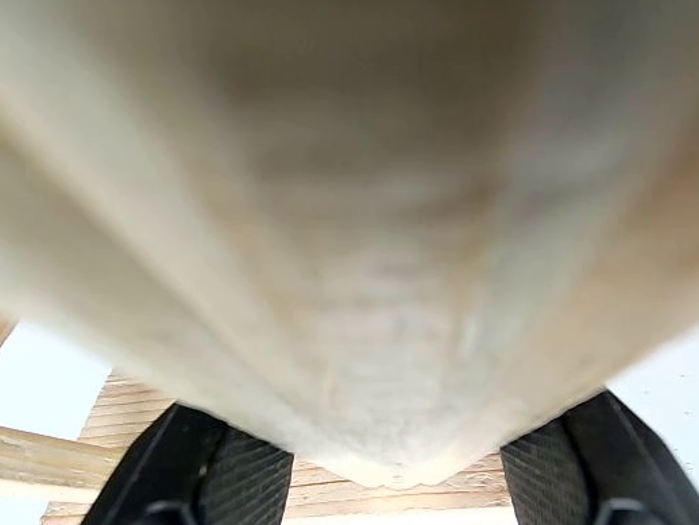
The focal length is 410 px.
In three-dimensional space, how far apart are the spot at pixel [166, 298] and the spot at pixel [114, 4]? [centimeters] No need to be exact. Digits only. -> 3
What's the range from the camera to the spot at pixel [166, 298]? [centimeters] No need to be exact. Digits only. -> 5
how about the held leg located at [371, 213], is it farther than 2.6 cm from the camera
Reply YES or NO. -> YES
